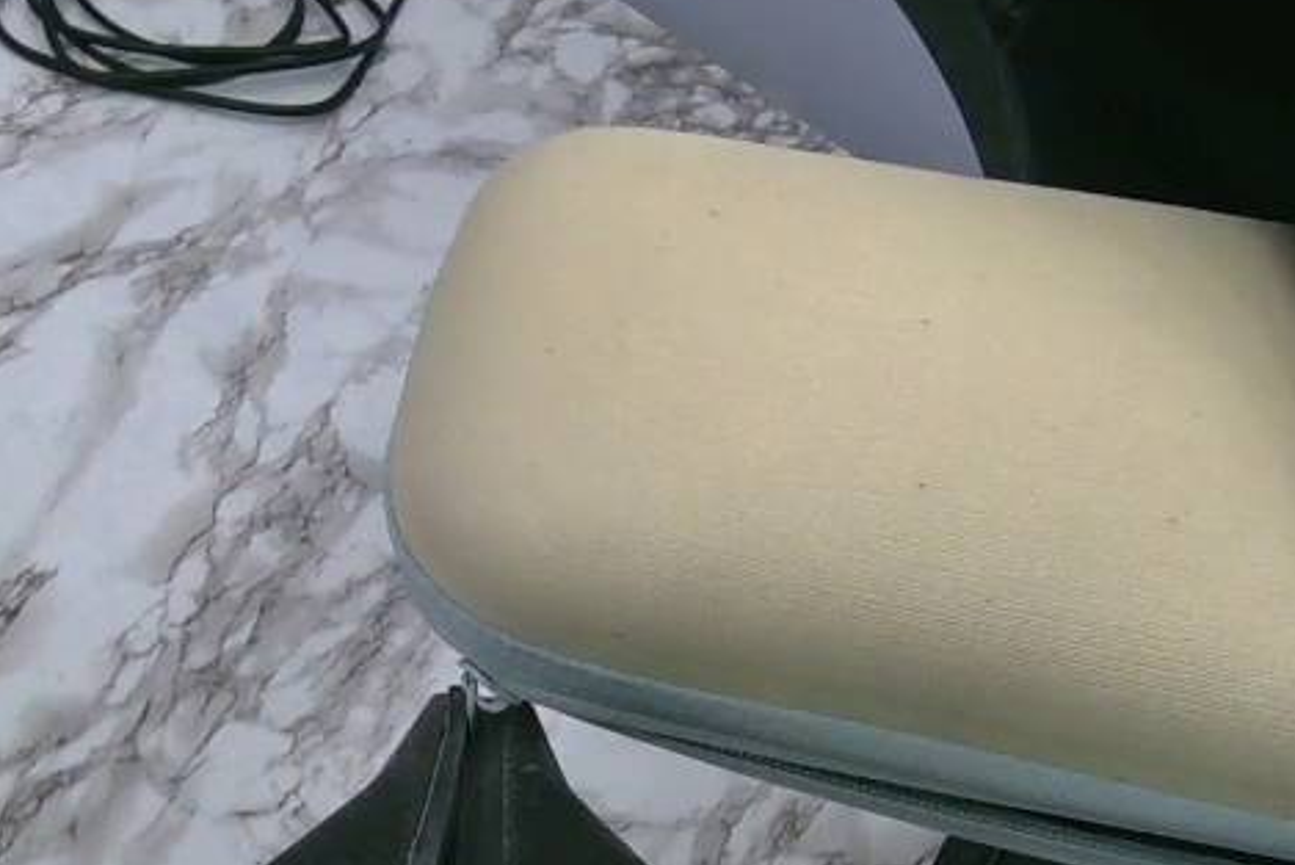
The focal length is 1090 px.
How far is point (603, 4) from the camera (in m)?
0.737
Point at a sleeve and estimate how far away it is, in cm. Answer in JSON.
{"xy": [882, 440], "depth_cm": 10.5}
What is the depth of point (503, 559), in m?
0.110
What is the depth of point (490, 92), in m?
0.667
